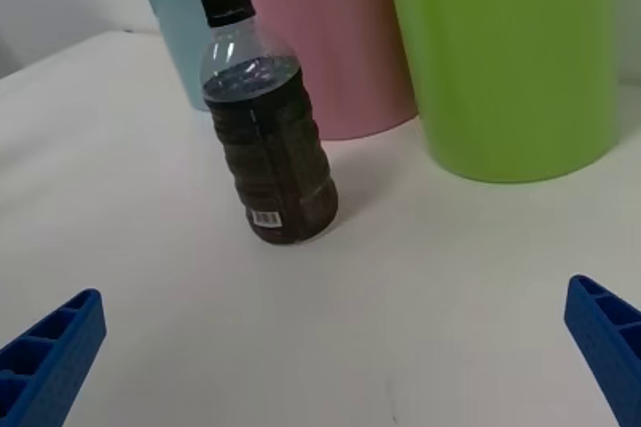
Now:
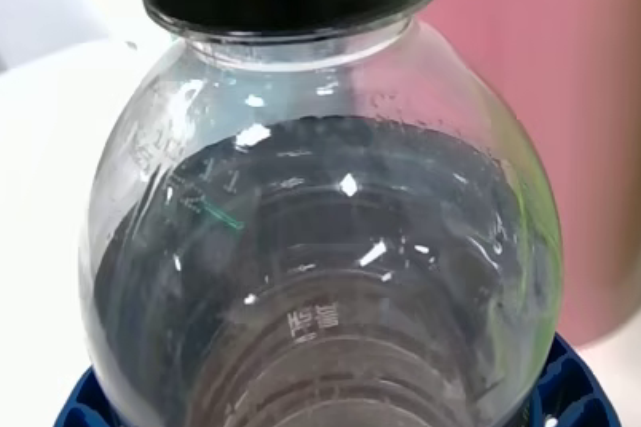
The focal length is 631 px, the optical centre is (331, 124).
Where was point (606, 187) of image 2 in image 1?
[369, 33]
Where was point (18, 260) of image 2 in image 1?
[69, 150]
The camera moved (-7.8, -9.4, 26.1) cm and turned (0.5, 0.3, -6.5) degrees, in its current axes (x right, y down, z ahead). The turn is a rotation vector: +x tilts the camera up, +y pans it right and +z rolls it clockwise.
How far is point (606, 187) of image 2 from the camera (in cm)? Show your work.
Match in image 1: (369, 33)
Lens distortion: small
Corrected for the turn = (369, 33) rotated by (-0.5, -0.3, 6.5) degrees = (375, 43)
Disparity in x = 375 - 606 = -231 px
Pixels from centre = 375 - 331 = 44 px
Depth = (focal length · move right - pixels from centre · move ahead) / disparity = (631 · (-7.8) - 44 · 26.1) / (-231) = (-4921.8 - 1148.4) / (-231) = -6070.2 / (-231) = 26.3 cm
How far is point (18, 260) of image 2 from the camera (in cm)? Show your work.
Match in image 1: (69, 150)
Lens distortion: small
Corrected for the turn = (69, 150) rotated by (-0.5, -0.3, 6.5) degrees = (63, 125)
Disparity in y = 125 - 260 = -135 px
Pixels from centre = 125 - 124 = 1 px
Depth = (focal length · move down - pixels from centre · move ahead) / disparity = (631 · (-9.4) - 1 · 26.1) / (-135) = (-5931.4 - 26.1) / (-135) = -5957.5 / (-135) = 44.1 cm
